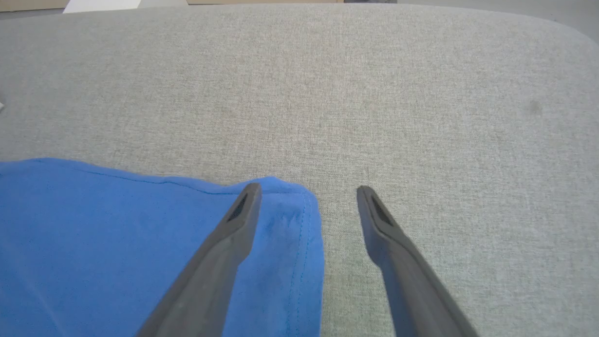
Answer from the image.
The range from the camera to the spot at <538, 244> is 15 cm.
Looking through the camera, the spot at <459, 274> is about 14 cm away.
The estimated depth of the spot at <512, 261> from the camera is 14 cm.
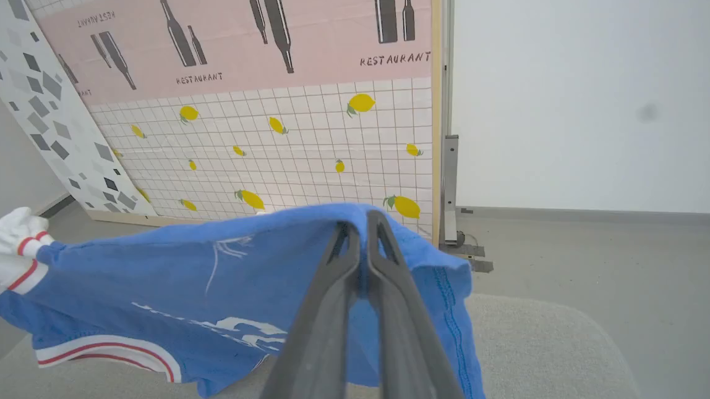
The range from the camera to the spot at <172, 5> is 78 cm.
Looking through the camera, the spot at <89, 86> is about 103 cm away.
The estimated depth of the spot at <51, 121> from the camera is 120 cm.
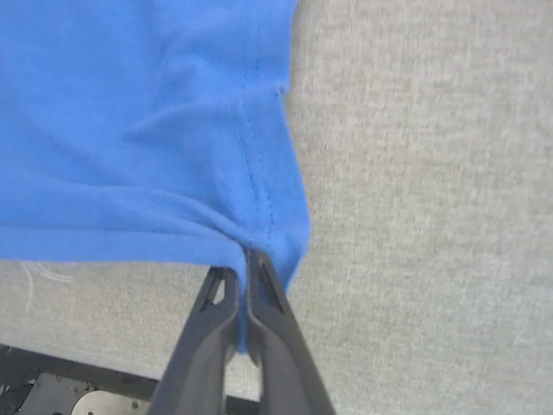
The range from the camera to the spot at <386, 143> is 14 cm.
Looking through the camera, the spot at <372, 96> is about 14 cm away.
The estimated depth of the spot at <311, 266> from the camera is 15 cm.
